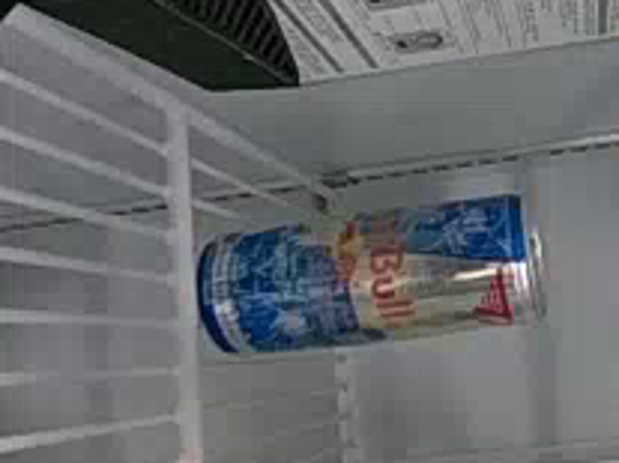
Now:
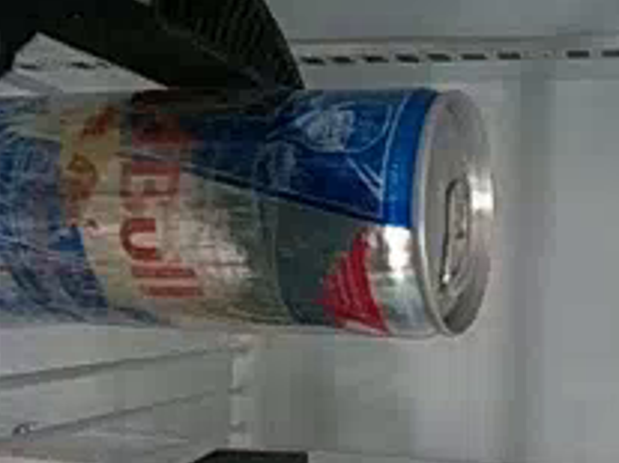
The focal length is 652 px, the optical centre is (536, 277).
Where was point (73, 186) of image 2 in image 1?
[344, 267]
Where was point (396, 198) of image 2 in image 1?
[518, 250]
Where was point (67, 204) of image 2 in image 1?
[342, 276]
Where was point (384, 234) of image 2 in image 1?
[511, 268]
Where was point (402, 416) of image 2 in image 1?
[464, 419]
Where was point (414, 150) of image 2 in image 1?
[520, 226]
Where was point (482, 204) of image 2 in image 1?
[539, 248]
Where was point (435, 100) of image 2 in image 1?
[520, 200]
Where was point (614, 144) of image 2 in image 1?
[587, 207]
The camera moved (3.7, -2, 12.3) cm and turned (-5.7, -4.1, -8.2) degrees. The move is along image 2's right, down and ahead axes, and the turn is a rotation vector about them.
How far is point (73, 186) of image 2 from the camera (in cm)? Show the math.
Same point in image 1: (344, 267)
Lens distortion: small
With the camera's turn undone = (344, 267) rotated by (5.7, 4.1, 8.2) degrees = (400, 179)
Disparity in x = 400 - 73 = 327 px
Pixels from centre = 400 - 536 = -136 px
Depth = (focal length * move right - pixels from centre * move ahead) / disparity = (652 * 3.7 - (-136) * 12.3) / 327 = (2412.4 - (-1672.8)) / 327 = 4085.2 / 327 = 12.5 cm
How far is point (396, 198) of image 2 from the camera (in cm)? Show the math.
Same point in image 1: (518, 250)
Lens distortion: small
With the camera's turn undone = (518, 250) rotated by (5.7, 4.1, 8.2) degrees = (573, 186)
Disparity in x = 573 - 396 = 177 px
Pixels from centre = 573 - 536 = 37 px
Depth = (focal length * move right - pixels from centre * move ahead) / disparity = (652 * 3.7 - 37 * 12.3) / 177 = (2412.4 - 455.1) / 177 = 1957.3 / 177 = 11.1 cm
